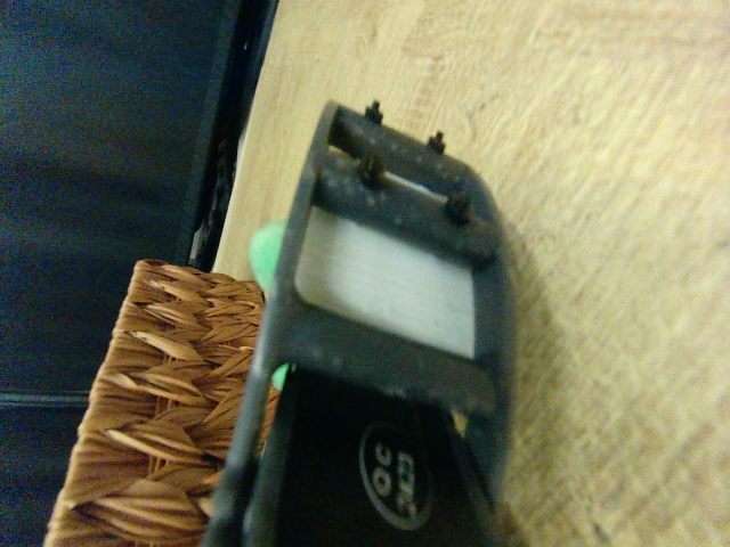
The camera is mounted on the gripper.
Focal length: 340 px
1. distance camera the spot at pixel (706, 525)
38 mm
